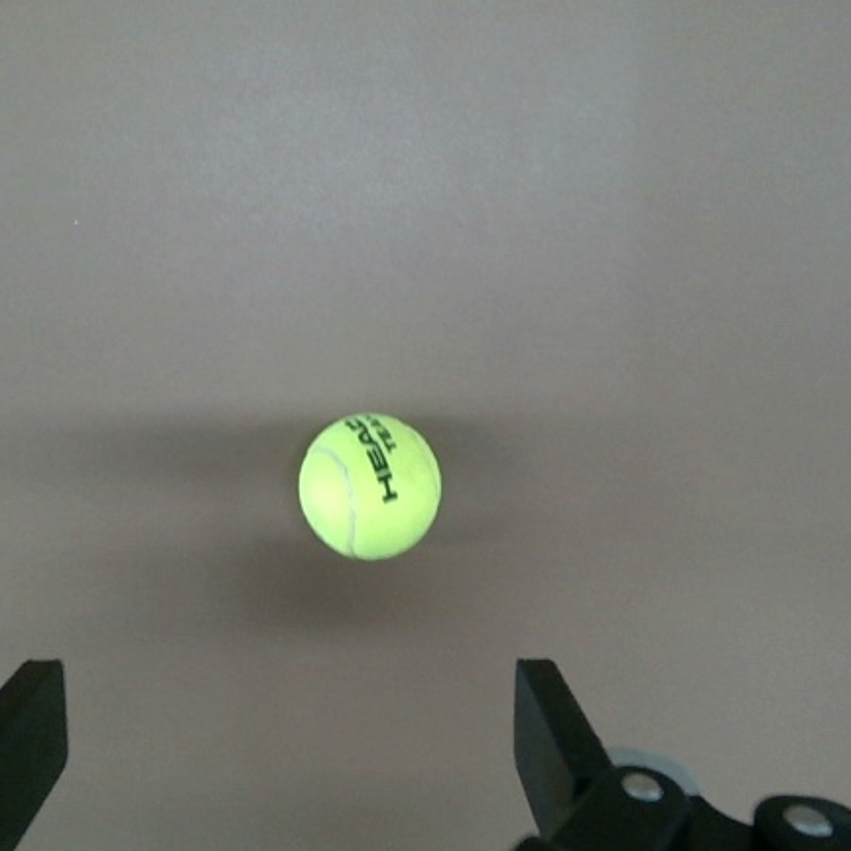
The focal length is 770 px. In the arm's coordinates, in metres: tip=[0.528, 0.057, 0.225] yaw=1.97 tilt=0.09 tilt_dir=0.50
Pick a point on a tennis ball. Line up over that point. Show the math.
Tennis ball: at (367, 471)
Going straight down, the gripper lands at: (314, 456)
Gap right in the picture ~ 0.024 m
Gap up in the picture ~ -0.003 m
Picture right, in the arm's axes = (cos(yaw), sin(yaw)) = (cos(1.97), sin(1.97)) = (-0.389, 0.921)
Picture up, in the arm's axes = (-sin(yaw), cos(yaw)) = (-0.921, -0.389)
Move = gap right * picture right + gap up * picture up = 0.024 * (-0.389, 0.921) + (-0.003) * (-0.921, -0.389) = (-0.007, 0.023) m
New position = tip + move = (0.528, 0.057) + (-0.007, 0.023) = (0.521, 0.080) m
Length of the move = sqrt((-0.007)**2 + 0.023**2) = 0.024 m
Lined up before the move (within 0.02 m)? 0.024 >= 0.02, so no
